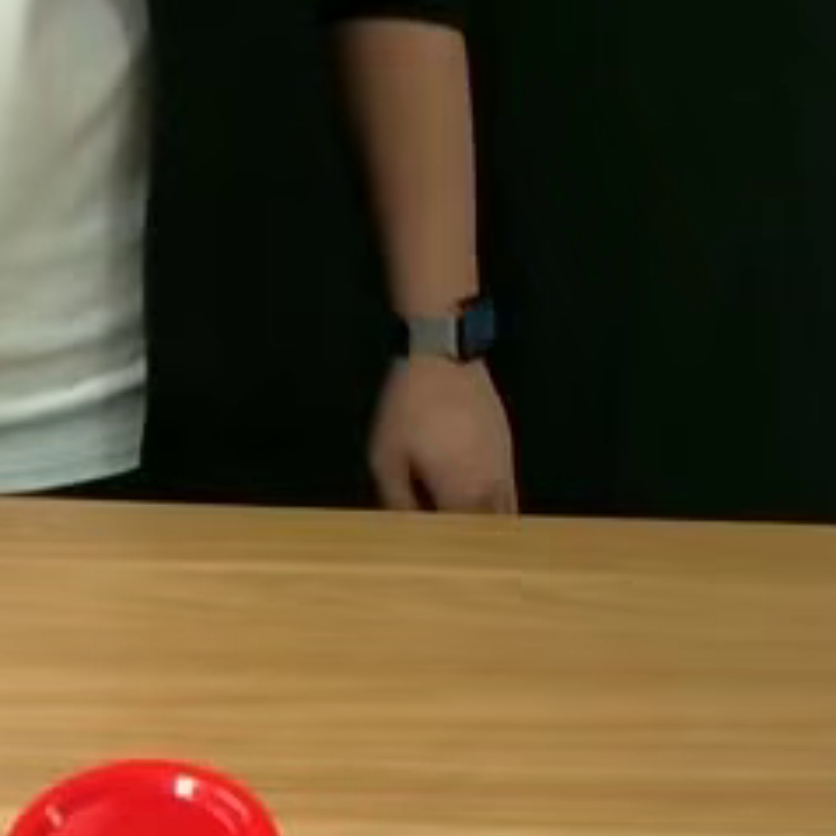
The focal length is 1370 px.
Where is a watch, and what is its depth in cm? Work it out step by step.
Position in the image: (463, 334)
Opposite edges: (400, 330), (494, 330)
Apparent span = 494 − 400 = 94 px
Actual span ≈ 5.2 cm
Depth = focal length × actual span / apparent span = 1370 × 5.2 / 94 = 75.8 cm
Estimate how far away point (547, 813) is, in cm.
48.1
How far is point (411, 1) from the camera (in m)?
0.713
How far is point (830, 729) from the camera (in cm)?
52.9
